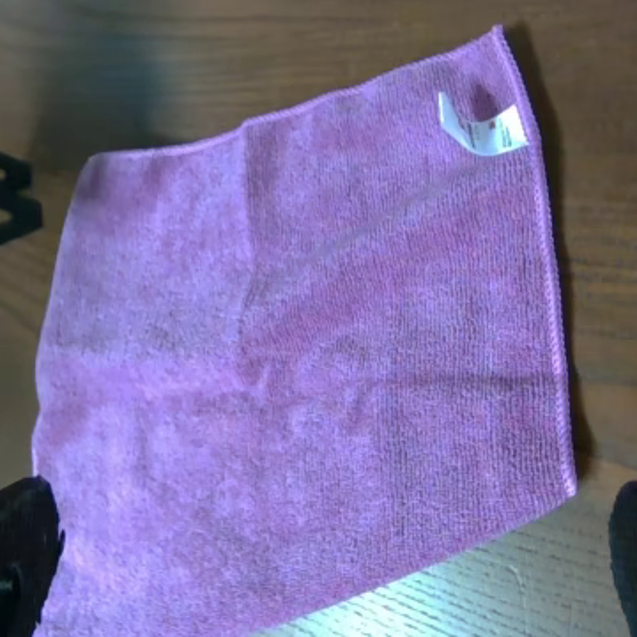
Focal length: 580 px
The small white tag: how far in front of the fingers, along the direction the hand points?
The small white tag: 16.4 cm.
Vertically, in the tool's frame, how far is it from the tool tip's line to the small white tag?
You need 4.4 cm up.
